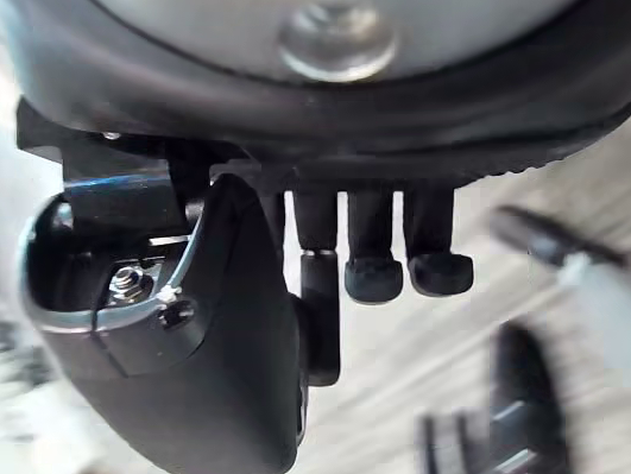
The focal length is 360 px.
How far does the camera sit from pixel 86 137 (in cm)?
5.7

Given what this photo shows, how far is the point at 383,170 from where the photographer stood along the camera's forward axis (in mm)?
68

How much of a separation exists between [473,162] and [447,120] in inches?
0.64

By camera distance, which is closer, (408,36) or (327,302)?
(408,36)

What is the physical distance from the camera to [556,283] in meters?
0.551

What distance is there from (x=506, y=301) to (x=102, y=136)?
0.666 meters

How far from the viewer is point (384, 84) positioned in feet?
0.168

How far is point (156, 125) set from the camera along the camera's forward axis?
2.08 inches

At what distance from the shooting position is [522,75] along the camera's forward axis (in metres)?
0.051

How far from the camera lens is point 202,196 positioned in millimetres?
62

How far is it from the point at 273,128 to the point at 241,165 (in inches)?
0.80

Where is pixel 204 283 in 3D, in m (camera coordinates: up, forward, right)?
(-0.007, 0.053, -0.017)

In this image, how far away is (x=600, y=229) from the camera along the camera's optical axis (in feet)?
1.680

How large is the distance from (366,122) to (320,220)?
0.071 metres

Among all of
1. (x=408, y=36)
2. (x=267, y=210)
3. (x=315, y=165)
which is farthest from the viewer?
(x=267, y=210)

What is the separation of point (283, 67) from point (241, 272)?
3.3cm

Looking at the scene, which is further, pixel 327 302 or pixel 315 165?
pixel 327 302

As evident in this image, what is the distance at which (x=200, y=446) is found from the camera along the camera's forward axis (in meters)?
0.063

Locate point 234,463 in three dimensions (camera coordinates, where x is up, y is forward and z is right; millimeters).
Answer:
(-44, 69, -16)

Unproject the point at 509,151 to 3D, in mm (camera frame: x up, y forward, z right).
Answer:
(15, 64, 34)

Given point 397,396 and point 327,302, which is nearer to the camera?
point 327,302

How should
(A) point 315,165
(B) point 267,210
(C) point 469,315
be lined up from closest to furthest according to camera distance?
(A) point 315,165
(B) point 267,210
(C) point 469,315

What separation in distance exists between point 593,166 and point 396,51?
22.90 inches
